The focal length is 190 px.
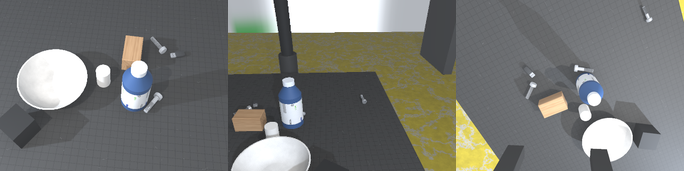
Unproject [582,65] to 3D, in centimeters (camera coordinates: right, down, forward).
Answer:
(3.6, -5.5, 54.6)

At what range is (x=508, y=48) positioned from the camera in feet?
1.702

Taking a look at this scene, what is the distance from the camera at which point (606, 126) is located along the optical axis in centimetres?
60.7

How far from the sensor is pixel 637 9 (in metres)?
0.509

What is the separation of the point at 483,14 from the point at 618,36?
36.0 centimetres

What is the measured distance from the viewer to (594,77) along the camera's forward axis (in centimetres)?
51.3

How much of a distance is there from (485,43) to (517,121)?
0.799 feet

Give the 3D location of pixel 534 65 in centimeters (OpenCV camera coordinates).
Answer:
(-9.9, -5.6, 53.8)

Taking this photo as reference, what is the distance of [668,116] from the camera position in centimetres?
61.5

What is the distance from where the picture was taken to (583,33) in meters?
0.519

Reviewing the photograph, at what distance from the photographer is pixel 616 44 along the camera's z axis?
21.02 inches

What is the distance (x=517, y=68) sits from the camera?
1.761 feet

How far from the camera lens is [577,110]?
1.929 feet

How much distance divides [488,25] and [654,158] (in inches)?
26.21

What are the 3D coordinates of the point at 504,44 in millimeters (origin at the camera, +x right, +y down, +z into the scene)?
(-178, -110, 515)

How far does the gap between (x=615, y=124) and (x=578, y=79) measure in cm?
19.8
